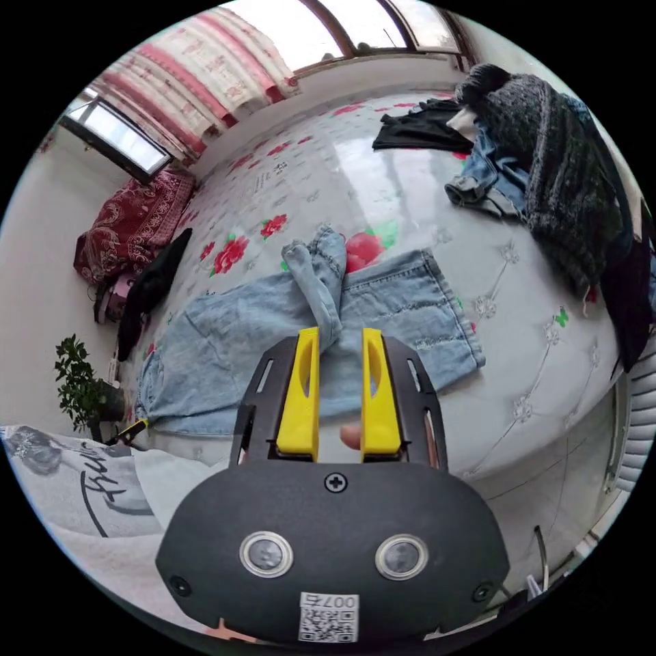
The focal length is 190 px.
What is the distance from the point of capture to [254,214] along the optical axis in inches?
21.69

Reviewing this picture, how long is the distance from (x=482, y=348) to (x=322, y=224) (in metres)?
0.40

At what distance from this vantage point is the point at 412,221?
311 mm

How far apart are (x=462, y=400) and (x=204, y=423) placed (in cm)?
47.9

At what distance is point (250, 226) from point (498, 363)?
27.74 inches

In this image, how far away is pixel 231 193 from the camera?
2.454ft

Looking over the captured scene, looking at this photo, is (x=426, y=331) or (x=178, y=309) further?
(x=178, y=309)

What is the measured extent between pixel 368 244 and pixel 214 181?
1552mm

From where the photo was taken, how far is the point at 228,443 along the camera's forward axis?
328 millimetres

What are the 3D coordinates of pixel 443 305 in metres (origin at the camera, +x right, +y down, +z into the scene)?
(0.166, -0.043, 0.247)

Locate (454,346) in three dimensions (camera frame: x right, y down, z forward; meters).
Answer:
(0.170, 0.015, 0.227)

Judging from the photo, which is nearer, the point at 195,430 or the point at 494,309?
the point at 494,309

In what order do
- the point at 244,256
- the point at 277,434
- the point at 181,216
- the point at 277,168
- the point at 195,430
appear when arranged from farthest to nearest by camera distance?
the point at 181,216 > the point at 277,168 > the point at 244,256 > the point at 195,430 > the point at 277,434

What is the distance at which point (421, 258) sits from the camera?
273 mm

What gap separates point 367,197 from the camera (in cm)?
37.6

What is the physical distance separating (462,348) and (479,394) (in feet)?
0.22

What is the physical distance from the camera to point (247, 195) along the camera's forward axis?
0.65m

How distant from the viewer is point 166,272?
2.046 ft

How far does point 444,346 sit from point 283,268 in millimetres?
344

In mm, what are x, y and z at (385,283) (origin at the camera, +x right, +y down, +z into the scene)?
(89, -81, 291)

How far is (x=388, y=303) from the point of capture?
0.925 ft

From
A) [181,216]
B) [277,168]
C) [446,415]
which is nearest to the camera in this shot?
[446,415]

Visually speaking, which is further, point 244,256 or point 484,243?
point 244,256
